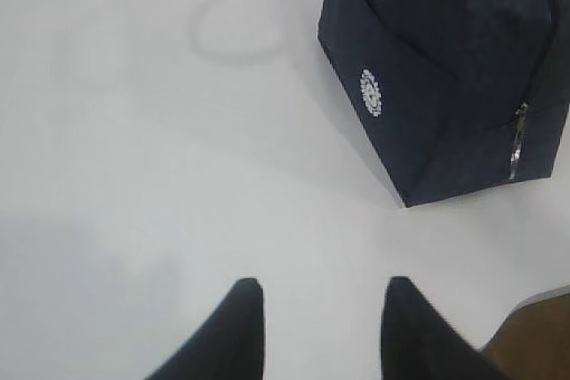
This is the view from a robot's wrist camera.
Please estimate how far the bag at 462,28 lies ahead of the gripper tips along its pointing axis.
approx. 0.200 m

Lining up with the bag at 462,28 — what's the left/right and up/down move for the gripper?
right: 0.076 m, then up: 0.039 m

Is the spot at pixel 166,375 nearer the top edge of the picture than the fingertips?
no

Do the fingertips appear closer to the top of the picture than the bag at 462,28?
no

